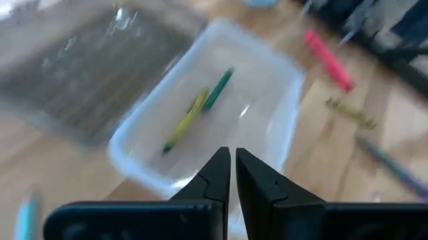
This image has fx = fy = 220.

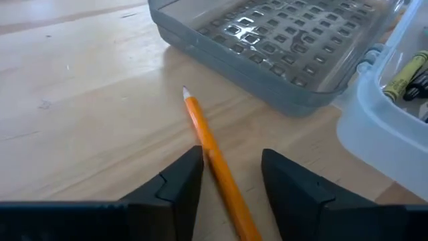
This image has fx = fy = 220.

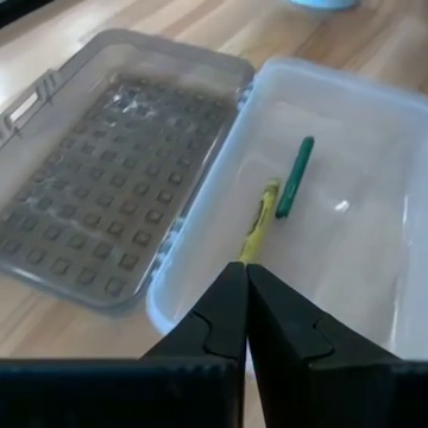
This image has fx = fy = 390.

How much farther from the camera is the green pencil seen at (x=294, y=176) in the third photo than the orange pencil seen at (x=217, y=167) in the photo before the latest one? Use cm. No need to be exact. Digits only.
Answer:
18
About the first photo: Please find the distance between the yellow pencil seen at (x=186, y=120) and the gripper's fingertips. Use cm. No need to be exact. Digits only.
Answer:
12
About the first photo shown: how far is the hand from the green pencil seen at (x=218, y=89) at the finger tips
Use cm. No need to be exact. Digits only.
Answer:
15
